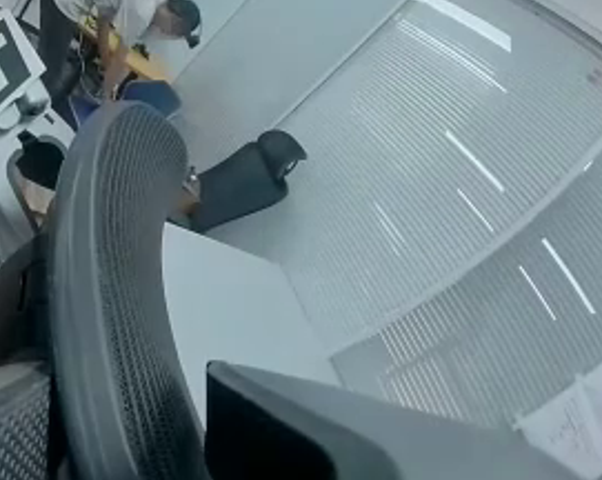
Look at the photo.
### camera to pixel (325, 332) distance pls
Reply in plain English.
Its depth is about 138 cm.

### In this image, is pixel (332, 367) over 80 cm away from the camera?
Yes

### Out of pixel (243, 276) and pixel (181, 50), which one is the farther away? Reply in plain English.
Pixel (181, 50).

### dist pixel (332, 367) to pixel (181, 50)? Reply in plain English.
It's about 238 cm.

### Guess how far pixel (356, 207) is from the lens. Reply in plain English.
Roughly 145 cm.

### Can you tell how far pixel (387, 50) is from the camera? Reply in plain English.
Roughly 152 cm.

